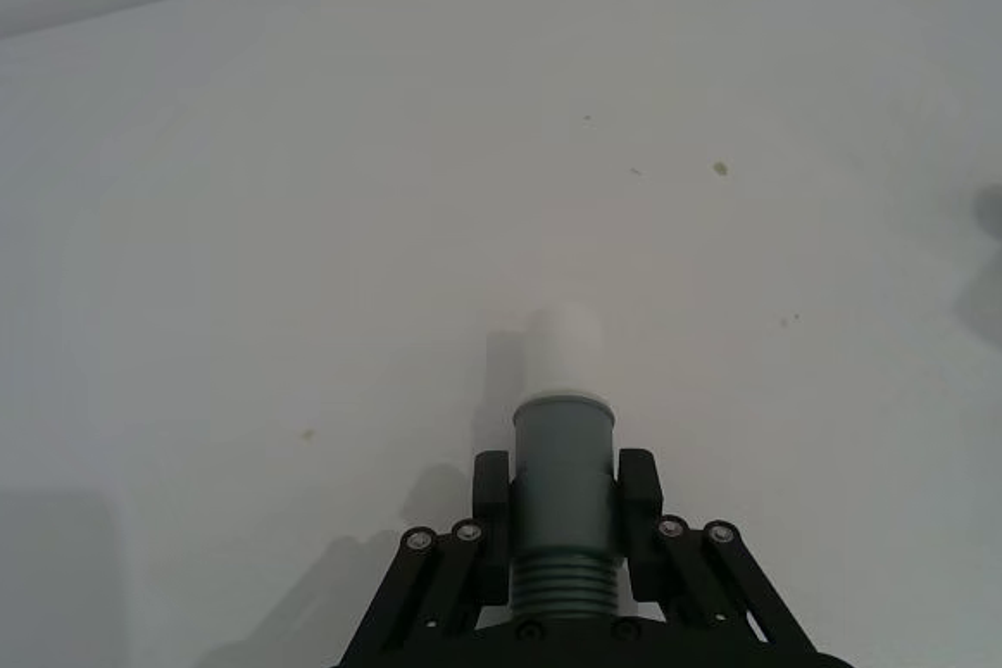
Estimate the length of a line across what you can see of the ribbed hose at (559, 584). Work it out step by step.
Physical size ≈ 2.2 cm
Opposite edges: (513, 584), (616, 584)
Apparent size = 616 - 513 = 103 px
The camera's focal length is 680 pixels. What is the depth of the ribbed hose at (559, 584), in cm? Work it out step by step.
Distance from the camera = focal length * physical size / apparent size = 680 * 2.2 / 103 = 14.5 cm
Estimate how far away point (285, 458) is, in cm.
13.7
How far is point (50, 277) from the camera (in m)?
0.144
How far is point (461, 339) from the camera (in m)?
0.157
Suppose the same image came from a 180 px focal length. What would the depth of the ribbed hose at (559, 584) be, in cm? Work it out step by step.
Distance from the camera = focal length * physical size / apparent size = 180 * 2.2 / 103 = 3.8 cm
